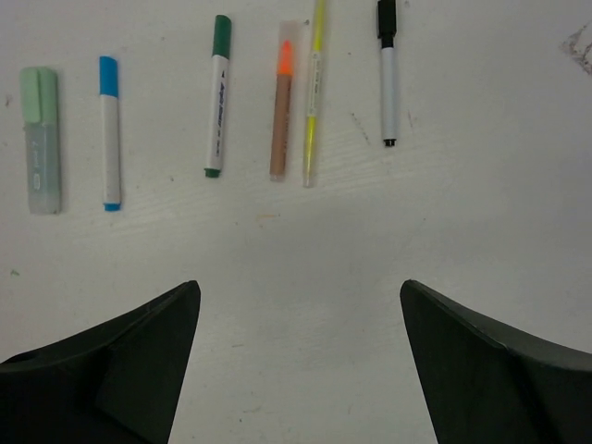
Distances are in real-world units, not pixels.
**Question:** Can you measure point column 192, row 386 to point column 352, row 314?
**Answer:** approximately 15.1 centimetres

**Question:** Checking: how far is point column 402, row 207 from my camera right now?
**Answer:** approximately 28.2 centimetres

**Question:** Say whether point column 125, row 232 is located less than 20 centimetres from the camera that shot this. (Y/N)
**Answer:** N

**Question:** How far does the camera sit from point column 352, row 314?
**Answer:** approximately 29.3 centimetres

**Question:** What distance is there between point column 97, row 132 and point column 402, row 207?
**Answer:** approximately 25.4 centimetres

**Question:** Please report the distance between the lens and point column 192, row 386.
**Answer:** approximately 31.0 centimetres

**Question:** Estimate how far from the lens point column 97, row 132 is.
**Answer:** approximately 29.6 centimetres

